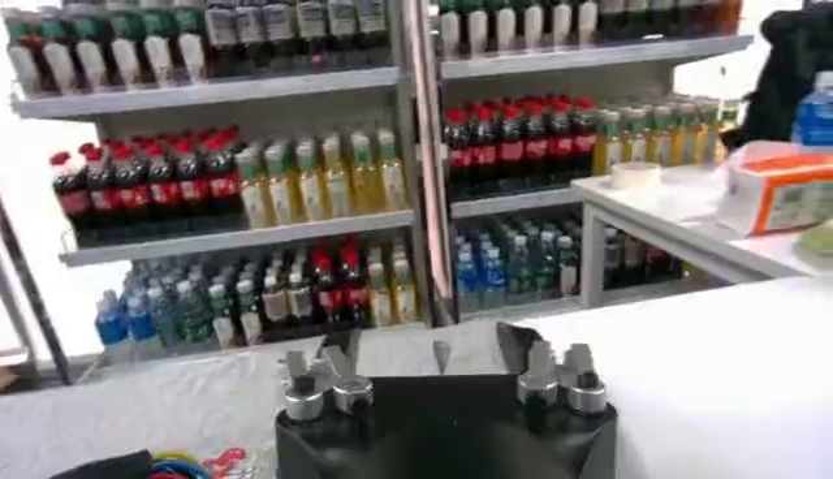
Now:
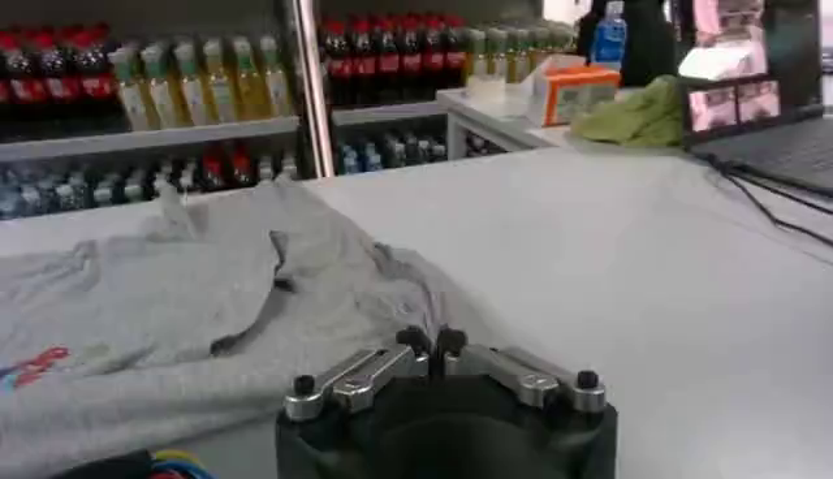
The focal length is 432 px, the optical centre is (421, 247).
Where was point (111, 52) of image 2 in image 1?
[238, 153]
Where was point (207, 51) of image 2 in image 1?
[326, 148]
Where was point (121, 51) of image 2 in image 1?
[247, 151]
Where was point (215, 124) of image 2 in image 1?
[328, 219]
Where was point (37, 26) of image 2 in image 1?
[180, 133]
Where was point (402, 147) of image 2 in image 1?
[523, 240]
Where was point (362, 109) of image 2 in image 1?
[481, 201]
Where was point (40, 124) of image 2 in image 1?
[170, 223]
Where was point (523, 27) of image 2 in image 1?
[662, 104]
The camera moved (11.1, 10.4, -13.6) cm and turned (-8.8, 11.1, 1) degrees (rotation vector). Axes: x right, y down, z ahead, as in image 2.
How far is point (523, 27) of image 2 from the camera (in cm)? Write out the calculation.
Same point in image 1: (662, 104)
Lens distortion: small
Without the rotation = (662, 104) rotated by (8.8, -11.1, -1) degrees = (570, 38)
Shift in x = 570 - 523 = 47 px
Pixels from centre = 570 - 421 = 149 px
Depth = (focal length × move right - pixels from centre × move ahead) / shift = (432 × 11.1 - 149 × (-13.6)) / 47 = (4795.2 - (-2026.4)) / 47 = 6821.6 / 47 = 145.1 cm
